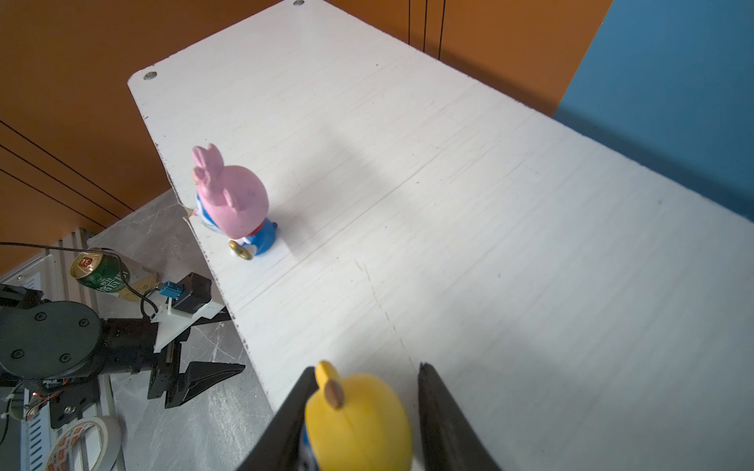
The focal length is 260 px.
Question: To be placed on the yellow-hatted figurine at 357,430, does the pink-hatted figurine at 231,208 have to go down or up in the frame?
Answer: down

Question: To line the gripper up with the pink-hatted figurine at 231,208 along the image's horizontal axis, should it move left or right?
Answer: left

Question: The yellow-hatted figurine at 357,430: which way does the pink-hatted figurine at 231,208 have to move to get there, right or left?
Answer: right

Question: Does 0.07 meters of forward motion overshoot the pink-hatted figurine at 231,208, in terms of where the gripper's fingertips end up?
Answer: yes

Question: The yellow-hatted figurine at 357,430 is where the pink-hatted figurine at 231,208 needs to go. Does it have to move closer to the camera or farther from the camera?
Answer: closer

